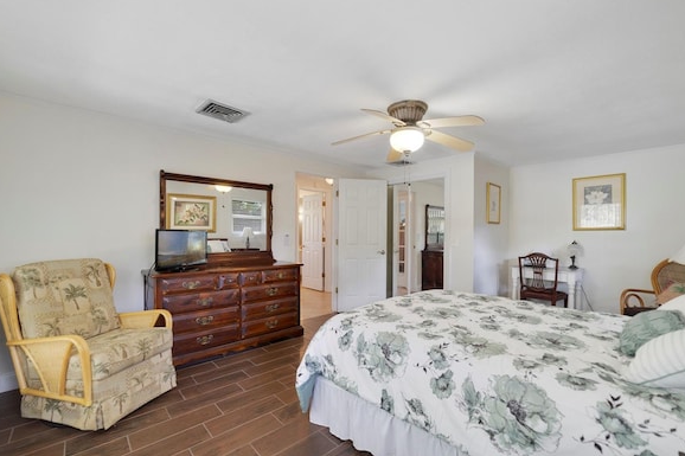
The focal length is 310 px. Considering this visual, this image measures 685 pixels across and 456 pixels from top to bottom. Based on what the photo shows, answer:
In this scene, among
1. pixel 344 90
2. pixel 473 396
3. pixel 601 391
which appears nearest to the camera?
pixel 601 391

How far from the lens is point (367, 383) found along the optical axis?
5.45 feet

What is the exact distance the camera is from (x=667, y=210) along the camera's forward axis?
3548 millimetres

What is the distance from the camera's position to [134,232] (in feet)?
10.1

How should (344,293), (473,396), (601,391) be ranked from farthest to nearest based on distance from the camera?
1. (344,293)
2. (473,396)
3. (601,391)

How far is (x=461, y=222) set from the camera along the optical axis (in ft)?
13.4

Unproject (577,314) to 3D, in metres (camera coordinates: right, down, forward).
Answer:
(1.64, 0.60, 2.04)

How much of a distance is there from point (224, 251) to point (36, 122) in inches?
73.5

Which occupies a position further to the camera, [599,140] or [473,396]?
[599,140]

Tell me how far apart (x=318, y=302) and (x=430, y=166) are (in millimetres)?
2997

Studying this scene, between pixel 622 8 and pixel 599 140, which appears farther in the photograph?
pixel 599 140

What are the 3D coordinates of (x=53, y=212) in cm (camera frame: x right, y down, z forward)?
(-241, -12, 270)

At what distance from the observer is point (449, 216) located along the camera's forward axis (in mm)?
4194

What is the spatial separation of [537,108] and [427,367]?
237 cm

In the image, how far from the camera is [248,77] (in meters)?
2.20

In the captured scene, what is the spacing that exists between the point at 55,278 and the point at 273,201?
2.20 metres

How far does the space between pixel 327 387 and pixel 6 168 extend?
9.75 feet

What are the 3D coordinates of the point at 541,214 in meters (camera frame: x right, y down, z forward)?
(3.04, -0.19, 4.54)

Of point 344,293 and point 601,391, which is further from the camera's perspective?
point 344,293

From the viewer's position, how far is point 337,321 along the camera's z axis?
6.51 feet

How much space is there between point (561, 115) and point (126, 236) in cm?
419

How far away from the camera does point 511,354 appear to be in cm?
137

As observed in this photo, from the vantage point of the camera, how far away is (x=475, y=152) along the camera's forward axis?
12.9 ft
